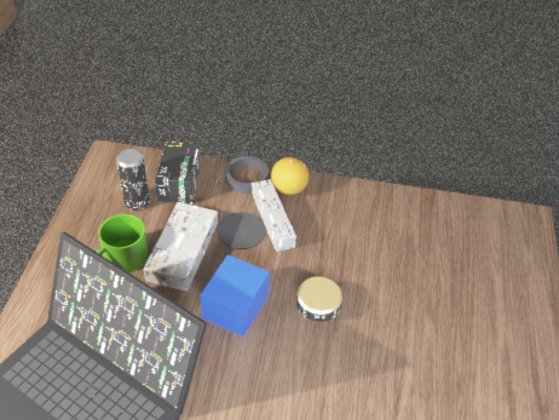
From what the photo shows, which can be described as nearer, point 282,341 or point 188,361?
point 188,361

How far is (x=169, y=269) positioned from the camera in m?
1.294

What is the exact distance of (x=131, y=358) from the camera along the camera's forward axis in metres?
1.149

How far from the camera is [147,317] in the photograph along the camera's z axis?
1103mm

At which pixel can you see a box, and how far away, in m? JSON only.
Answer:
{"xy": [274, 216], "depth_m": 1.398}

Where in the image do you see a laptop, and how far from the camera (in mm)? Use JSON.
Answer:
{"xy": [90, 378], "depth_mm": 1164}

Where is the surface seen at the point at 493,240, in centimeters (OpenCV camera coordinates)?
(44.5, 6.3, 142.5)

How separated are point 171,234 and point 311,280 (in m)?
0.293

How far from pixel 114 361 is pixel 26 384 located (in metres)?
0.148

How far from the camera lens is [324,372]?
1203mm

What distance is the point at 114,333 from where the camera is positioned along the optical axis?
3.784ft

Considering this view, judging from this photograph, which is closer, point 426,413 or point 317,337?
point 426,413

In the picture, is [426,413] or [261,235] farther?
[261,235]

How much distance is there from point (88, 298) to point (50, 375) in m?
0.147

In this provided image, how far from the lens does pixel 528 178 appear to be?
2.816 m

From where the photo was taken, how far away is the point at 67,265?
1.168 metres

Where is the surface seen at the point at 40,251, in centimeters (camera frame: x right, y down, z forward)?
(-47.3, 8.2, 136.0)

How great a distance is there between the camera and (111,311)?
1142 mm

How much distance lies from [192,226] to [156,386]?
1.143 ft
